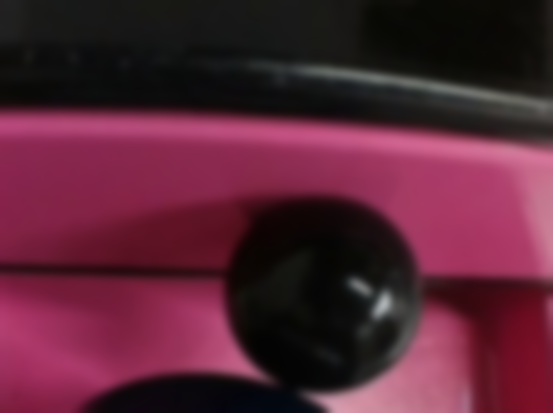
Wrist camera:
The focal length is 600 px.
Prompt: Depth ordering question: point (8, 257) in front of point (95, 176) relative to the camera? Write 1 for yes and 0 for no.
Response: 0

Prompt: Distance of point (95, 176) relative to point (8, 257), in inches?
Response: 1.4

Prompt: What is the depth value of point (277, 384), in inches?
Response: 3.4

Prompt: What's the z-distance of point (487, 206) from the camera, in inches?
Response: 3.5

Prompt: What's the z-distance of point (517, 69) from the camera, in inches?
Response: 2.9

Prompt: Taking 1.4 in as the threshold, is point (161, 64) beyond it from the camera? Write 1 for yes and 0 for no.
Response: 1

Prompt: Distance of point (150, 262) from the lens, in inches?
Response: 4.2

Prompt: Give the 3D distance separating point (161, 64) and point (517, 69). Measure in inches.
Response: 1.8

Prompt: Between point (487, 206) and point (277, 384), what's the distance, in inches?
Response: 1.7

